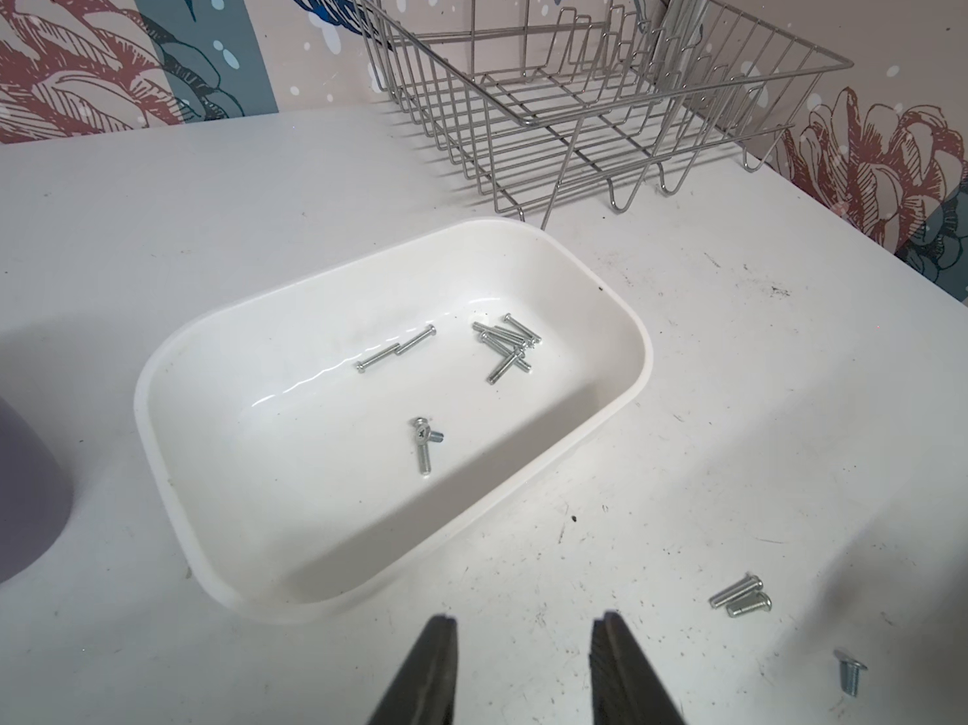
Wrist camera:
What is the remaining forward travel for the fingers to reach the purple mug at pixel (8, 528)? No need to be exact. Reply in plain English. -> 77 millimetres in the pointing direction.
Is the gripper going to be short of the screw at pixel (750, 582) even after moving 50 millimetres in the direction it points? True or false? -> true
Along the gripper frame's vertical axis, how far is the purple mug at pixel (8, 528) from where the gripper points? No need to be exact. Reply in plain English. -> Move 49 millimetres down.
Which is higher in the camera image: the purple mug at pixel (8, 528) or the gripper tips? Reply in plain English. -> The purple mug at pixel (8, 528) is higher in the camera image.
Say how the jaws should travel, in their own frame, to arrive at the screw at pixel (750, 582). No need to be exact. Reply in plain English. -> Move the gripper 129 millimetres right, 123 millimetres down and 114 millimetres forward.
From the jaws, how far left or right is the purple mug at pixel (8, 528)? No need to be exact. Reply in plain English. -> It comes to 219 millimetres left.
